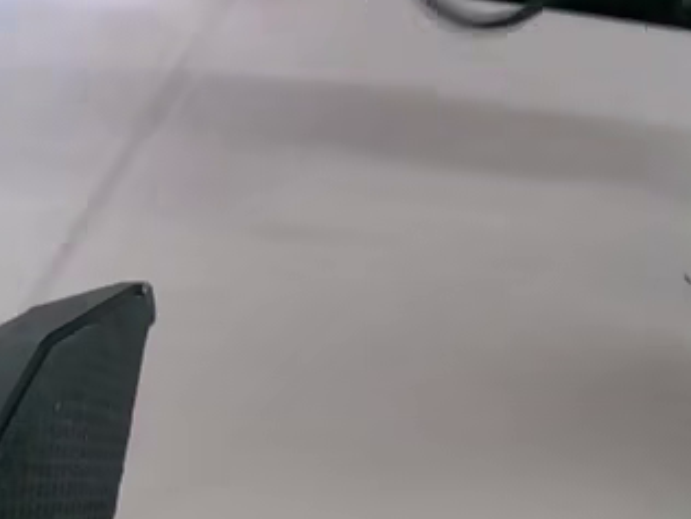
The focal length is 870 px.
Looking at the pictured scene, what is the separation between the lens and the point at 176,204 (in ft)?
1.508

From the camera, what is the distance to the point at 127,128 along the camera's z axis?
0.514m

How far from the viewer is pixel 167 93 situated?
0.546 meters

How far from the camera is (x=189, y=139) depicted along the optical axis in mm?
507

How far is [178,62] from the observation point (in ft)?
1.887

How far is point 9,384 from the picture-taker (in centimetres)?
7.1

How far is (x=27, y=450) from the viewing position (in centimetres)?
7.0

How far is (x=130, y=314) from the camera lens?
0.096 metres

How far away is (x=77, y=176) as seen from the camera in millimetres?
478
